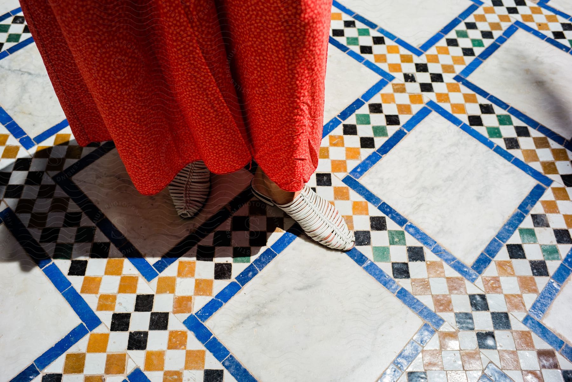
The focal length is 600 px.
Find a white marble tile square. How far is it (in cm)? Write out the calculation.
Position in the image: (449, 186)
Edges: (385, 155), (511, 215)
Span in pixels = √((511 − 385)² + (215 − 155)²) = 140 px
Actual span ≈ 29.5 cm
Distance = focal length × actual span ÷ span in pixels = 600 × 29.5 ÷ 140 = 126.4 cm
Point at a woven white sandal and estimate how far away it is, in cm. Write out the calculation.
Position in the image: (316, 218)
Edges: (250, 182), (352, 242)
Span in pixels = √((352 − 250)² + (242 − 182)²) = 118 px
Actual span ≈ 23.2 cm
Distance = focal length × actual span ÷ span in pixels = 600 × 23.2 ÷ 118 = 118.0 cm
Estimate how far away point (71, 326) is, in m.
1.119
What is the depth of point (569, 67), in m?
1.437
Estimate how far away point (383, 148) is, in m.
1.320
